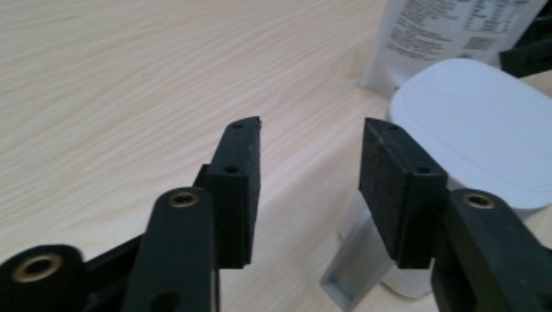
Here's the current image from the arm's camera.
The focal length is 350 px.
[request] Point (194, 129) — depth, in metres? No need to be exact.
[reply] Close to 0.28 metres.
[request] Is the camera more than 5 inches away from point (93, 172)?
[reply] Yep.
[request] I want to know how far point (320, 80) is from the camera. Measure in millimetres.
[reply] I'd estimate 337 millimetres.
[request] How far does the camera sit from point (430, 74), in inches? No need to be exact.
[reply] It's about 6 inches away.
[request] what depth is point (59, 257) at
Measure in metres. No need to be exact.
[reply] I'd estimate 0.06 metres.
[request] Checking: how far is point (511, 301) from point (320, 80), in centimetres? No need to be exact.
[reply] I'd say 30 centimetres.
